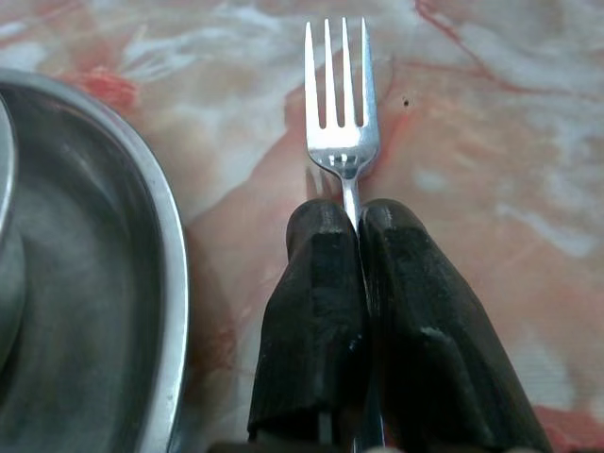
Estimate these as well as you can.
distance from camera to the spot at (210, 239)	5in
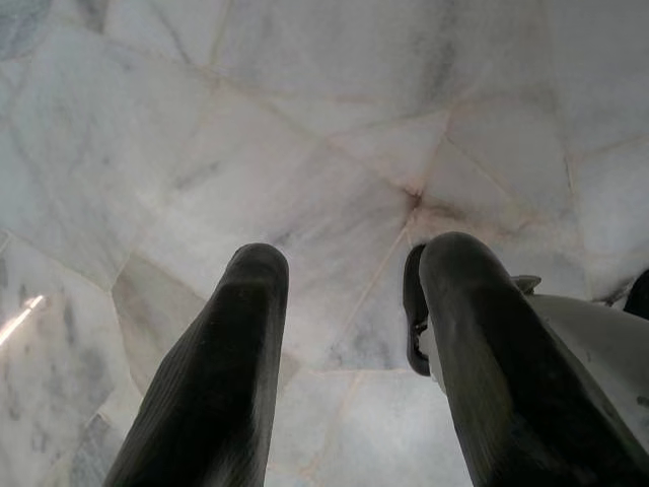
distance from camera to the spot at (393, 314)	26in
